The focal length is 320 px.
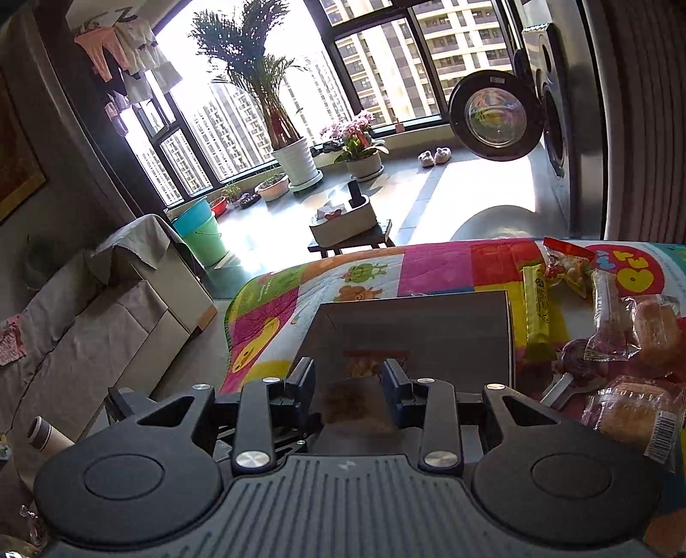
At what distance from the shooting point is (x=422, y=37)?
5.788ft

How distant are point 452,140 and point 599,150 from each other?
180.0 cm

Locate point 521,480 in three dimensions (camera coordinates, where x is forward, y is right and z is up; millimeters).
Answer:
(45, 32, -36)

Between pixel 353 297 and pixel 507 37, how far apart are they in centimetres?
236.9

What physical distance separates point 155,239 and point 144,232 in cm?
6.6

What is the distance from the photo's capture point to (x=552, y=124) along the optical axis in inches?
44.46

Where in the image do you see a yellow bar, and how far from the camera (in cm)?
(536,305), 29.7 cm

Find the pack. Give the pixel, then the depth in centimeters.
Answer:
(356, 406), 30.1 centimeters

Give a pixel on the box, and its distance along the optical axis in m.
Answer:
(429, 326), 0.309 m

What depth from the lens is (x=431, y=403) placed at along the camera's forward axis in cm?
8.0

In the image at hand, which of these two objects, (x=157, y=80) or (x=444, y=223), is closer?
(x=444, y=223)

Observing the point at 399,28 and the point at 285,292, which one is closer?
the point at 285,292

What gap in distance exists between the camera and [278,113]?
7.601 ft

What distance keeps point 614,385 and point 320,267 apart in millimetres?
497

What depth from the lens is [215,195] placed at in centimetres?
346.4

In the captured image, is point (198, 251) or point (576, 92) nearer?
point (576, 92)

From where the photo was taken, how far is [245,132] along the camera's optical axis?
2.955 m

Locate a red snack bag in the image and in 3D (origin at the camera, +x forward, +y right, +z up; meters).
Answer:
(566,266), at (0.309, 0.254, 0.026)

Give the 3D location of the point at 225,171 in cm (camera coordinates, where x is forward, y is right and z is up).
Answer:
(341.5, -146.8, 140.7)

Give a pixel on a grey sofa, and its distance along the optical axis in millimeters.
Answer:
[86,335], 1050 millimeters

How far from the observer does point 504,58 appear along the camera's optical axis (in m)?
1.698

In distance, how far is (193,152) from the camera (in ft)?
10.873

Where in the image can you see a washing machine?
(553,107)
